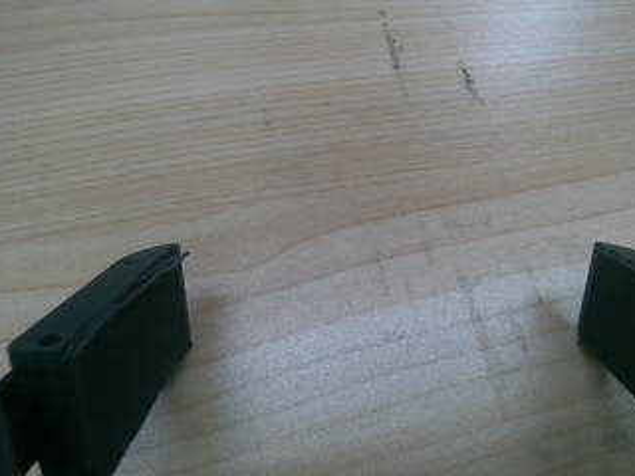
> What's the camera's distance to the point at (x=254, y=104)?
134 millimeters or so.
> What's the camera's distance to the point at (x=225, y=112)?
133 millimeters or so.
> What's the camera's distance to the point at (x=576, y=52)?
138 millimeters or so.
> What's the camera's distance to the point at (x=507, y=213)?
112 millimeters or so.
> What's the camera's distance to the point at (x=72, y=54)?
147 millimeters or so.
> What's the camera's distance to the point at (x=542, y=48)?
139 millimeters or so.
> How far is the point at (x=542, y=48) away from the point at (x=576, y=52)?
The distance is about 11 millimeters.
